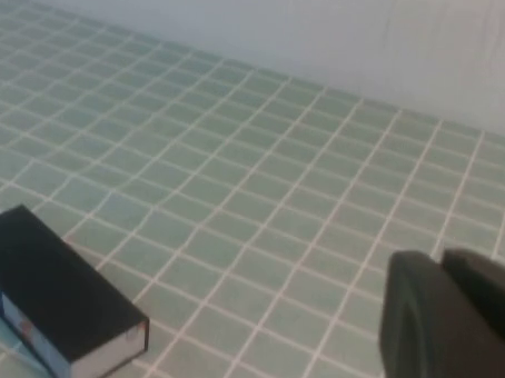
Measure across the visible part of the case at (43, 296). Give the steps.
True span ≈ 7.4 cm
Edges: (10, 326), (84, 260)
Span in the image = sqrt((84 - 10)^2 + (326 - 260)^2) = 99 px
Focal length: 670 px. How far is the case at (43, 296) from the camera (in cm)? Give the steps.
Depth = focal length * true span / span in the image = 670 * 7.4 / 99 = 50.1 cm
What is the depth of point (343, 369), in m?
0.52
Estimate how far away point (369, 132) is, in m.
0.82
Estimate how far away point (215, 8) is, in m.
0.90
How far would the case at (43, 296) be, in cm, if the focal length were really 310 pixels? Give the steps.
Depth = focal length * true span / span in the image = 310 * 7.4 / 99 = 23.2 cm
